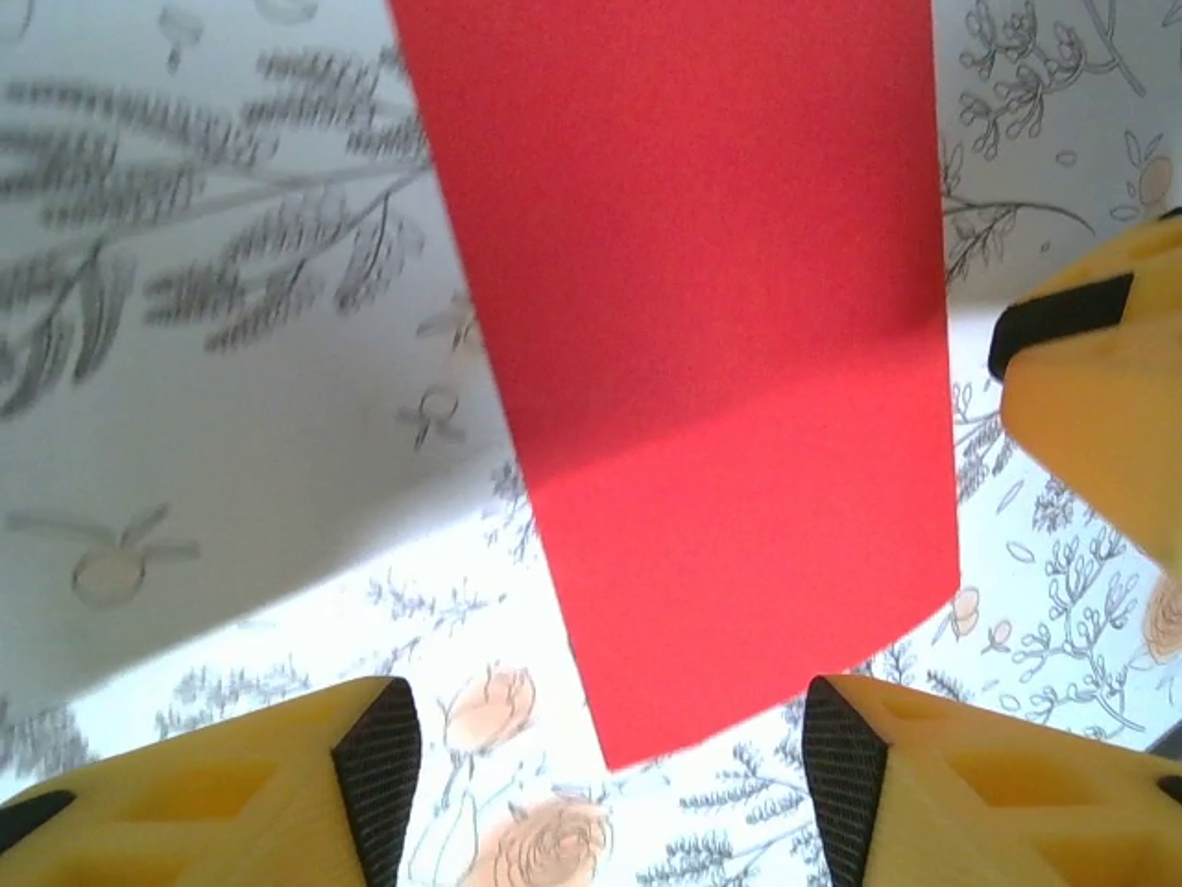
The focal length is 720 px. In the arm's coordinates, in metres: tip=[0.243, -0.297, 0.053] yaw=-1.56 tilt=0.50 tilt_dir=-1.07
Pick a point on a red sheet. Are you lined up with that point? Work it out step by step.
Red sheet: pixel (691, 193)
Going straight down, the gripper lands at: (512, 594)
Offset right in the picture ≈ 0.035 m
Offset up in the picture ≈ 0.069 m
Picture right, in the arm's axes = (cos(yaw), sin(yaw)) = (cos(-1.56), sin(-1.56)) = (0.011, -1.000)
Picture up, in the arm's axes = (-sin(yaw), cos(yaw)) = (1.000, 0.011)
Move = offset right × picture right + offset up × picture up = 0.035 × (0.011, -1.000) + 0.069 × (1.000, 0.011) = (0.069, -0.034) m
Target = tip + move = (0.243, -0.297) + (0.069, -0.034) = (0.312, -0.331) m
Length of the move = √(0.069² + (-0.034)²) = 0.077 m
Lined up (within 0.02 m)? 0.077 ≥ 0.02, so no
